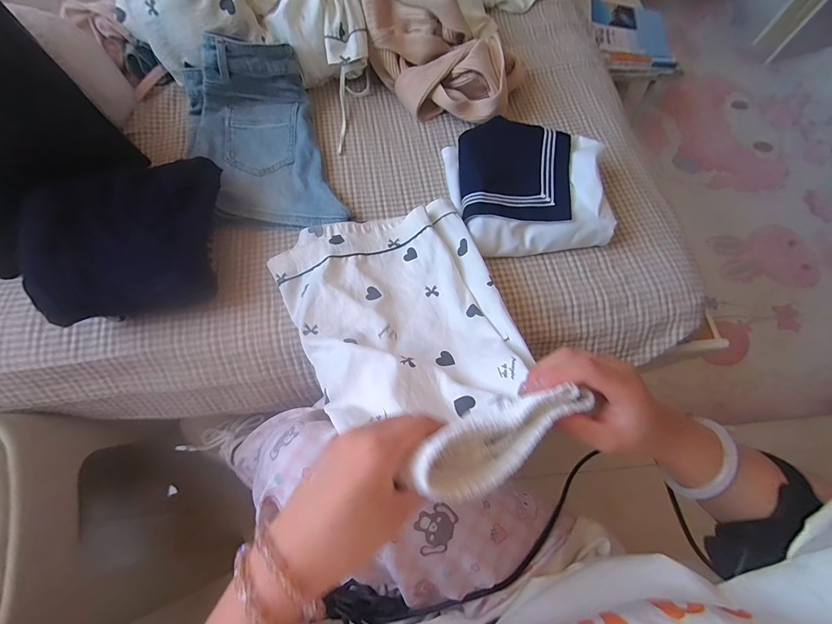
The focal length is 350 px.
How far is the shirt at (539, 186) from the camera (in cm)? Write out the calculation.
Opposite edges: (448, 186), (603, 186)
Actual size ≈ 24.9 cm
Apparent size = 603 − 448 = 155 px
Distance = focal length × actual size / apparent size = 350 × 24.9 / 155 = 56.2 cm
